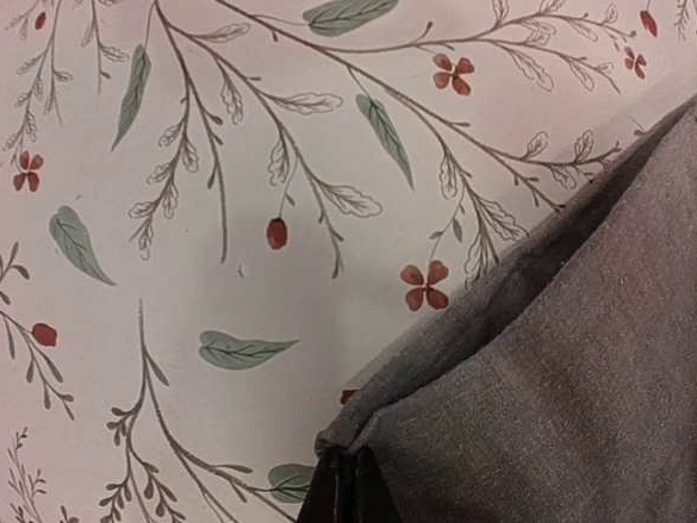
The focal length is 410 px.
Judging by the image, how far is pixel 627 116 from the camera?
0.360ft

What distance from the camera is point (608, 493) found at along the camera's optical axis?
0.103 m

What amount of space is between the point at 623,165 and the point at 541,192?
0.034 meters

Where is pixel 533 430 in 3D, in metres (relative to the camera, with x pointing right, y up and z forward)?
(0.054, -0.049, 0.103)

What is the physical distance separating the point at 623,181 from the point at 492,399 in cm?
7.9

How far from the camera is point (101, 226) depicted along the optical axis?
0.345ft

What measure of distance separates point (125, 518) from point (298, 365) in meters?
0.086

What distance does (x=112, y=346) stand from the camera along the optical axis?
0.344ft

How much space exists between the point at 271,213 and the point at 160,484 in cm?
9.1

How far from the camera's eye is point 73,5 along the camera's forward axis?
105mm

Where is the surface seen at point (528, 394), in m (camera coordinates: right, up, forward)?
(0.051, -0.038, 0.104)

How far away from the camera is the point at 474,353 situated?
10.5 cm

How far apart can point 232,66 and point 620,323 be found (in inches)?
5.47

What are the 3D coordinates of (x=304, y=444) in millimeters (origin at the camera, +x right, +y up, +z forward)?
(-12, -52, 106)

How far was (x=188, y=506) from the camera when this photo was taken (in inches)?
4.14

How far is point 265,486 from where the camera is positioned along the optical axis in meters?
0.106

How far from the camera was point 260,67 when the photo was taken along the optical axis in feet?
0.350
